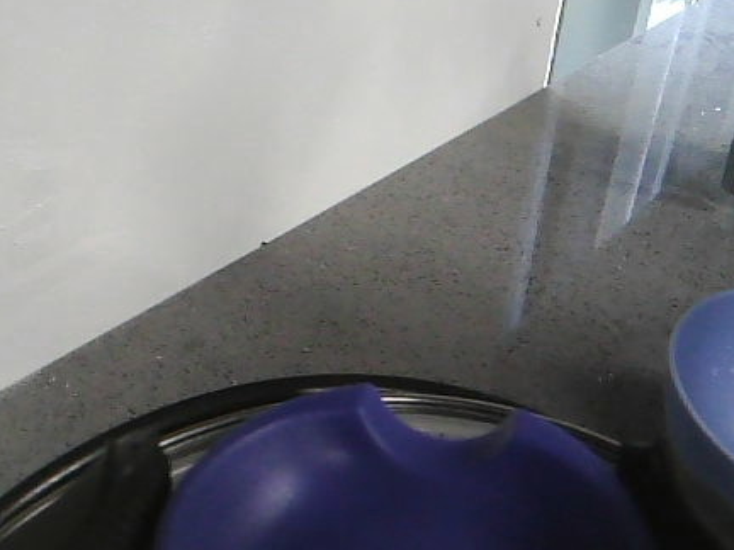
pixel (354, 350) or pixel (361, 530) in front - Pixel (361, 530).
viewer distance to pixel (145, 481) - 9.7cm.
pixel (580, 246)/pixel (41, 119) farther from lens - Pixel (580, 246).
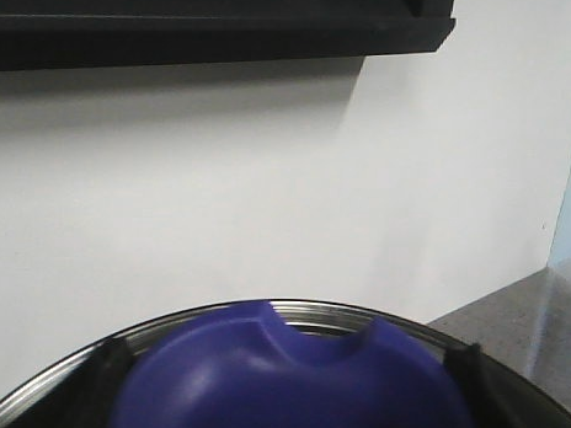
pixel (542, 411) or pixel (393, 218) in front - Pixel (542, 411).
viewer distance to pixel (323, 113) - 45.6cm.
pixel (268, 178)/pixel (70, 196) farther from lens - Pixel (268, 178).
